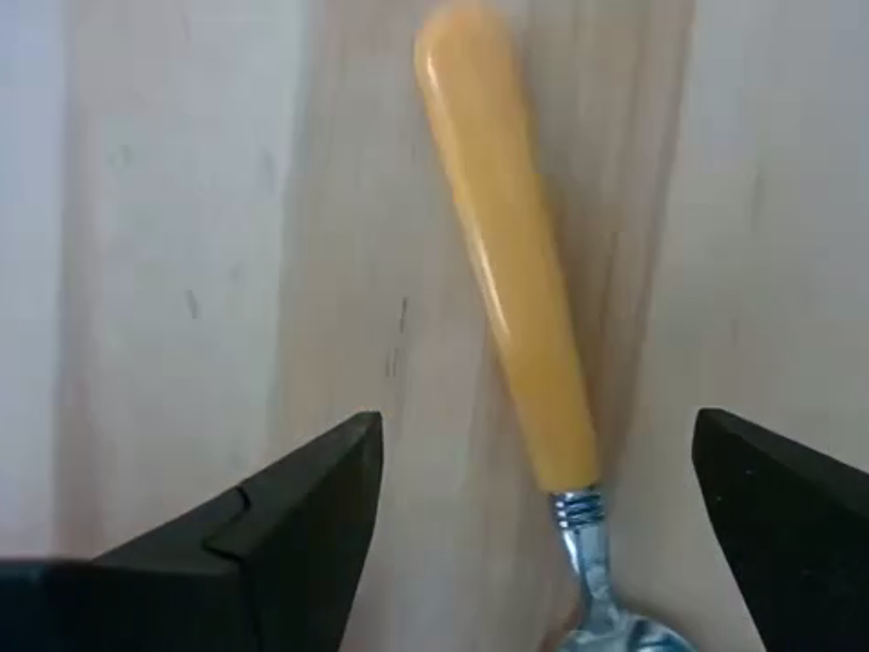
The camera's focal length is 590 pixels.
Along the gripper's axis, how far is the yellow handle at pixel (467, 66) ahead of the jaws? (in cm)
2.6 cm.
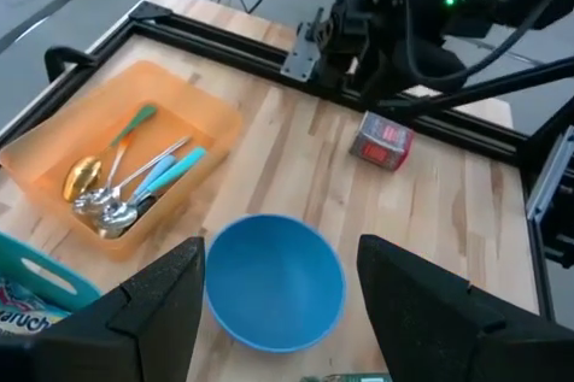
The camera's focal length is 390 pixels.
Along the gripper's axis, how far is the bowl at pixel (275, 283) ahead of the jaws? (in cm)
29.6 cm.
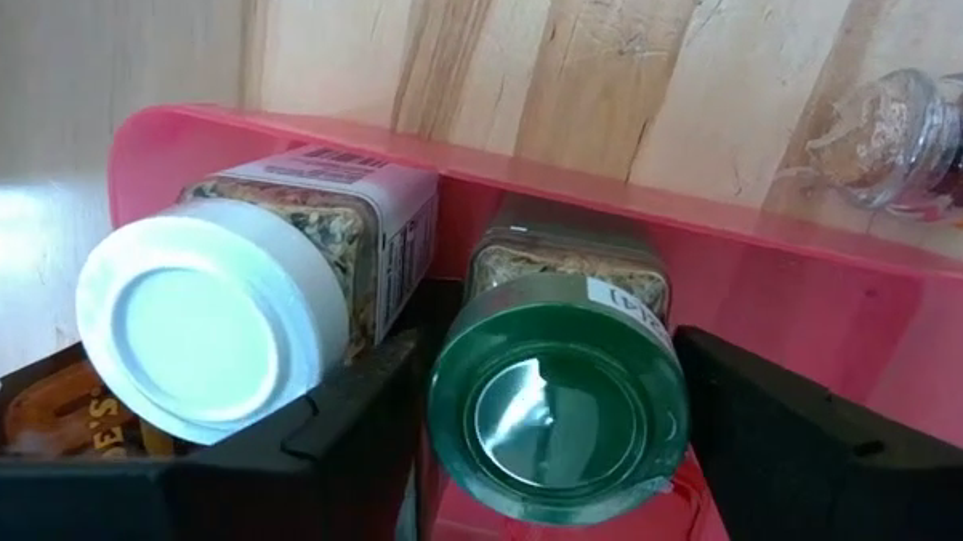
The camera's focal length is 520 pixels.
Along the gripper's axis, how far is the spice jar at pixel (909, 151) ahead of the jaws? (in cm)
3.9 cm.
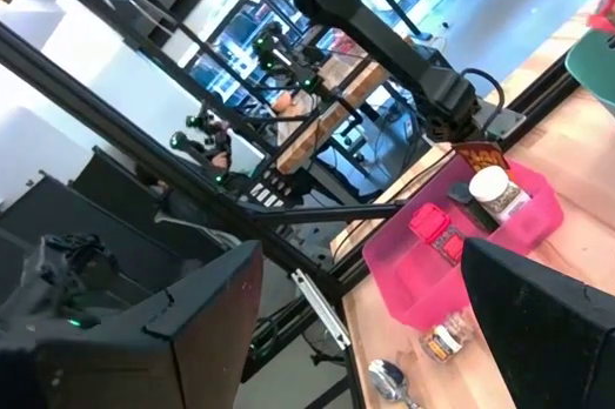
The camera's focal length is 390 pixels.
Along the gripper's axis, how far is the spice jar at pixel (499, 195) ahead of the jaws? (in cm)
31.6 cm.
